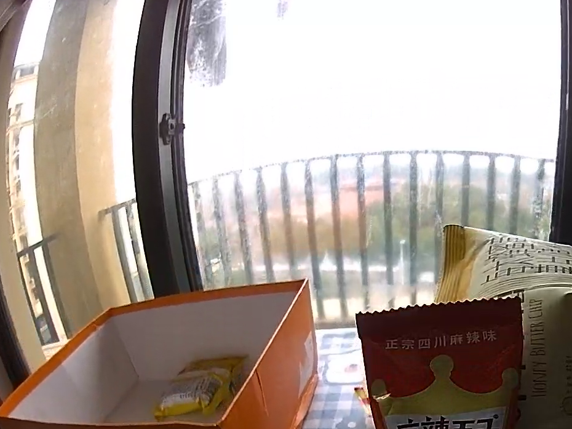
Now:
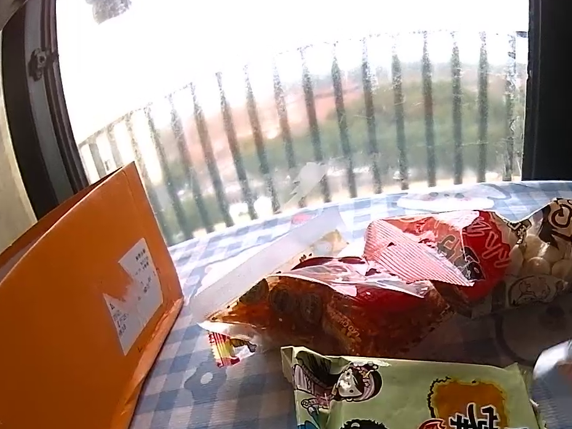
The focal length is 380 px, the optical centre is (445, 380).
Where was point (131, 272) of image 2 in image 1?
[307, 351]
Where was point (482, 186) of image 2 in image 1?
hidden
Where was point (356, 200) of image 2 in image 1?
hidden
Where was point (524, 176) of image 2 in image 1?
hidden
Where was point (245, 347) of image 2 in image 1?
hidden
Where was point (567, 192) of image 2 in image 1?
hidden
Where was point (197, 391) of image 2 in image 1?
out of view
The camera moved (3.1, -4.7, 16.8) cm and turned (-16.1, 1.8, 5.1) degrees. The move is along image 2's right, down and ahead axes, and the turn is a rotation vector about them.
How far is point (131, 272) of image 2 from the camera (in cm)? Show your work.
Match in image 1: (307, 351)
Lens distortion: too large to triangulate
Depth by eye ≈ 15.7 cm
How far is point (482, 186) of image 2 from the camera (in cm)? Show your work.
Match in image 1: hidden, so can't triangulate
Depth by eye ≈ 32.7 cm
